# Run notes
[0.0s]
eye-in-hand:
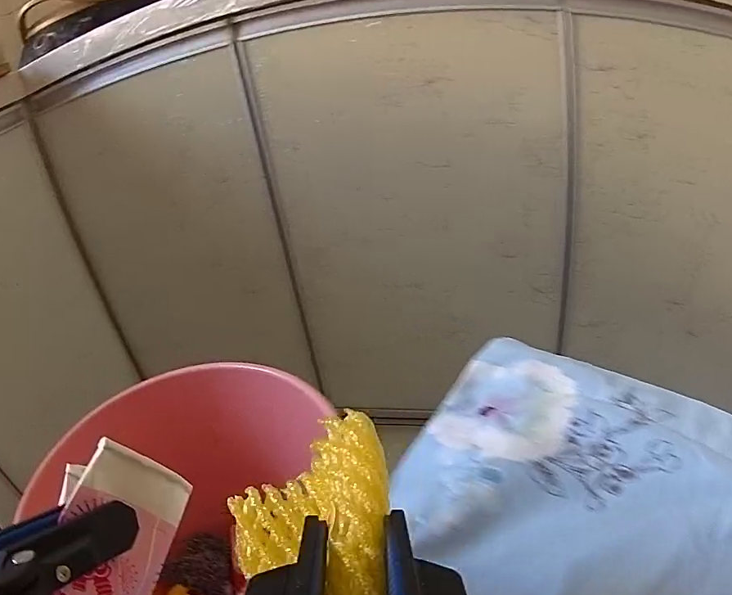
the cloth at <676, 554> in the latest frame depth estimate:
7.2 inches.
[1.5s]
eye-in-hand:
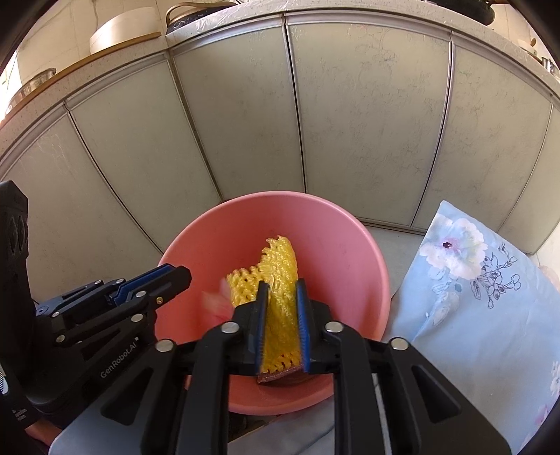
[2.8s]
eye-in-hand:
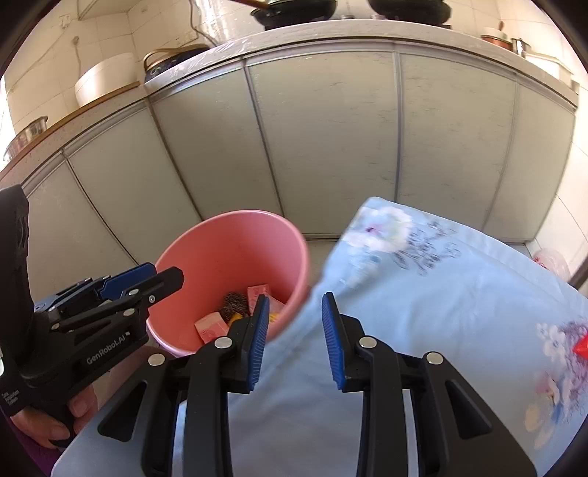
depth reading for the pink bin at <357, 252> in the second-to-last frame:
7.9 inches.
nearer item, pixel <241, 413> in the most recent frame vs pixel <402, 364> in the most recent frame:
Pixel <402, 364> in the most recent frame.
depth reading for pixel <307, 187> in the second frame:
28.1 inches.
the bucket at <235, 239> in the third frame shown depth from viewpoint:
14.0 inches.
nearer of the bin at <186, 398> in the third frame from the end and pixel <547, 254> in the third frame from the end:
The bin at <186, 398> in the third frame from the end.
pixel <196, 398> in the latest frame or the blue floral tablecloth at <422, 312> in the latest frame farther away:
The blue floral tablecloth at <422, 312> in the latest frame.
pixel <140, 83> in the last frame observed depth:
18.2 inches.
